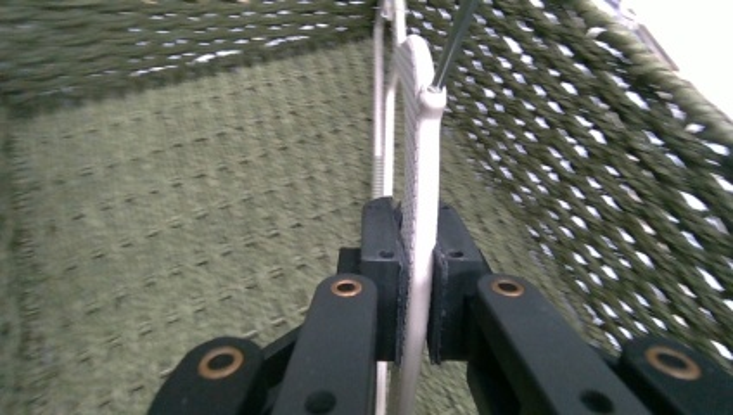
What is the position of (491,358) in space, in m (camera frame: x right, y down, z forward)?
(0.024, 0.029, 0.071)

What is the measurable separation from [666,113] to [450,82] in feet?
0.435

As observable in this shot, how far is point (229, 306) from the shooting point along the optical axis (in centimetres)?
18.6

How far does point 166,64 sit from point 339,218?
0.155 meters

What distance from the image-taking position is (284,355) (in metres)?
0.068

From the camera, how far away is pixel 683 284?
0.485 ft

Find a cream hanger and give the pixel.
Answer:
[415, 173]

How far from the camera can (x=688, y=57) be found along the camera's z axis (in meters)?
0.340

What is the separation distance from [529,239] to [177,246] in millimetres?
197

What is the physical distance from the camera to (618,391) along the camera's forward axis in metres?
0.048

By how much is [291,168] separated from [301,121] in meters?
0.037

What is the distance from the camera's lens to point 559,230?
19.9 cm

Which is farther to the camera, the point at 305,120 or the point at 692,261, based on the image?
the point at 305,120

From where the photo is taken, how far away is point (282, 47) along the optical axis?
27.1cm

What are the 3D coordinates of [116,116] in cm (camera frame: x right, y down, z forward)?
(-15.4, -5.6, 22.9)

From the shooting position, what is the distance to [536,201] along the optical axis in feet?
0.679

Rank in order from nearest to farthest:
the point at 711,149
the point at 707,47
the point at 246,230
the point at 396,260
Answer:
1. the point at 396,260
2. the point at 711,149
3. the point at 246,230
4. the point at 707,47

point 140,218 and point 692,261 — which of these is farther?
point 140,218
